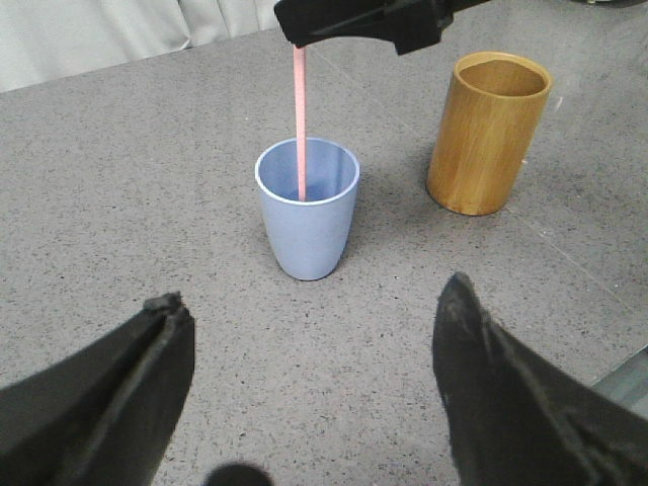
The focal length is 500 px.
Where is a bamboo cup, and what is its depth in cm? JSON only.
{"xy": [507, 88], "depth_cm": 46.3}
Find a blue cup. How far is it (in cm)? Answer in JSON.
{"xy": [307, 232], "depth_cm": 36.7}
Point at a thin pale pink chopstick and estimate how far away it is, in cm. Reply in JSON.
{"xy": [298, 53], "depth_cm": 31.8}
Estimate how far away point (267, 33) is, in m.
0.757
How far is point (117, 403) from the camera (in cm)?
7.9
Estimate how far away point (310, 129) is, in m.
0.588
